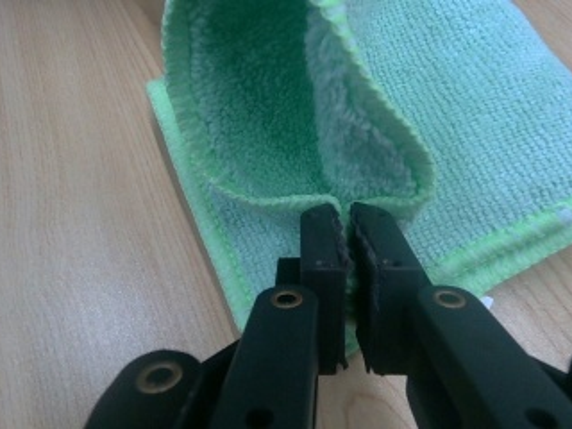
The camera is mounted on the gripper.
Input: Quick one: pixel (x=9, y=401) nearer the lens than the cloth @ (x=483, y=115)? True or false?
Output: false
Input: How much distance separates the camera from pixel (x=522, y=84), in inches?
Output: 4.0 inches
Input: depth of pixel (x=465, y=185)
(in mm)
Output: 95 millimetres
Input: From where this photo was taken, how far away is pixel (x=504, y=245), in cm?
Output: 8.9 centimetres
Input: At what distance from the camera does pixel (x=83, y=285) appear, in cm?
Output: 13.4 centimetres
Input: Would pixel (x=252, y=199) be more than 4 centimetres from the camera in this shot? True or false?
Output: true
